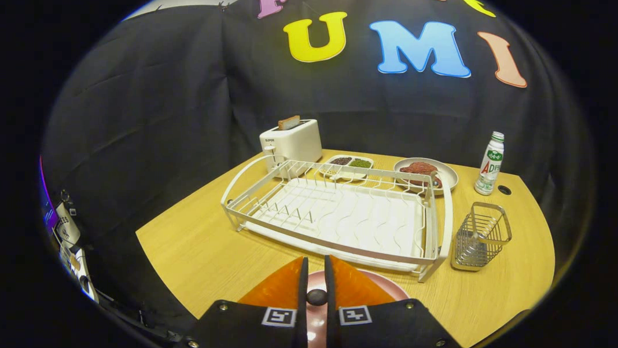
(1) Find the depth of the white toaster at column 292, row 139.
Solution: Roughly 539 millimetres.
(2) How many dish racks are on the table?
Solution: One
(3) Give me the range from the camera to point column 451, row 122.
Solution: The depth is 516 millimetres.
(4) From point column 244, row 95, how far is the white toaster at column 292, row 139?
Solution: Best guess: 601 millimetres.
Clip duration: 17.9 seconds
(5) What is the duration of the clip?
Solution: 17.9 seconds
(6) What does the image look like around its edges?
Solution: The edges are dark and curved, as if seen through a fisheye lens.
(7) Distance from camera to point column 321, row 171: does it exceed 950 millimetres?
Solution: no
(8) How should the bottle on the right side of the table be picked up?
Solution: Grip its body and keep it upright
